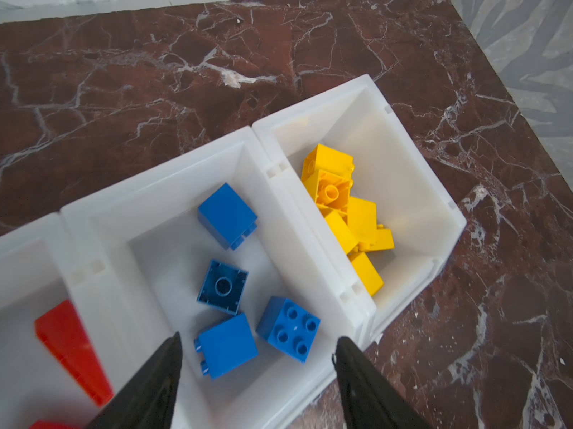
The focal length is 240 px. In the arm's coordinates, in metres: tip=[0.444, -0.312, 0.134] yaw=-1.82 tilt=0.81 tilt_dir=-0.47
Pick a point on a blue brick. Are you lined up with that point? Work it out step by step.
Blue brick: at (225, 343)
Spot straight below the gripper: (228, 326)
Offset right in the image ≈ -0.002 m
Offset up in the image ≈ -0.011 m
Image right, in the arm's axes = (cos(yaw), sin(yaw)) = (cos(-1.82), sin(-1.82)) = (-0.247, -0.969)
Image up, in the arm's axes = (-sin(yaw), cos(yaw)) = (0.969, -0.247)
Move = offset right × image right + offset up × image up = -0.002 × (-0.247, -0.969) + (-0.011) × (0.969, -0.247) = (-0.010, 0.005) m
Goal = tip + move = (0.444, -0.312) + (-0.010, 0.005) = (0.434, -0.307) m
Distance to move = √((-0.010)² + 0.005²) = 0.011 m
Lined up (within 0.02 m)? 0.011 < 0.02, so yes
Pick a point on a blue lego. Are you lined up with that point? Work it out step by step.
Blue lego: at (287, 326)
Spot straight below the gripper: (228, 326)
Offset right in the image ≈ 0.040 m
Offset up in the image ≈ 0.001 m
Image right, in the arm's axes = (cos(yaw), sin(yaw)) = (cos(-1.82), sin(-1.82)) = (-0.247, -0.969)
Image up, in the arm's axes = (-sin(yaw), cos(yaw)) = (0.969, -0.247)
Move = offset right × image right + offset up × image up = 0.040 × (-0.247, -0.969) + 0.001 × (0.969, -0.247) = (-0.009, -0.039) m
Goal = tip + move = (0.444, -0.312) + (-0.009, -0.039) = (0.435, -0.351) m
Distance to move = √((-0.009)² + (-0.039)²) = 0.040 m
Lined up (within 0.02 m)? 0.040 ≥ 0.02, so no
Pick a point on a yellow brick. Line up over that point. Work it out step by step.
Yellow brick: at (368, 274)
Spot straight below the gripper: (228, 326)
Offset right in the image ≈ 0.118 m
Offset up in the image ≈ 0.036 m
Image right, in the arm's axes = (cos(yaw), sin(yaw)) = (cos(-1.82), sin(-1.82)) = (-0.247, -0.969)
Image up, in the arm's axes = (-sin(yaw), cos(yaw)) = (0.969, -0.247)
Move = offset right × image right + offset up × image up = 0.118 × (-0.247, -0.969) + 0.036 × (0.969, -0.247) = (0.006, -0.123) m
Goal = tip + move = (0.444, -0.312) + (0.006, -0.123) = (0.450, -0.435) m
Distance to move = √(0.006² + (-0.123)²) = 0.123 m
Already lined up (within 0.02 m)? 0.123 ≥ 0.02, so no
